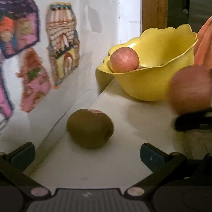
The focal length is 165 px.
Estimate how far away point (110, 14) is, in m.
0.365
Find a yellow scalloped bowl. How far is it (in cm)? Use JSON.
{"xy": [148, 88], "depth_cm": 27.6}
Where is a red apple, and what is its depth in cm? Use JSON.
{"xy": [124, 60], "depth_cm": 30.9}
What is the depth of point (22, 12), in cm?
12.5
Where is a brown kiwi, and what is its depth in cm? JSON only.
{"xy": [89, 128], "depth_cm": 20.5}
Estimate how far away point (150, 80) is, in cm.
25.7
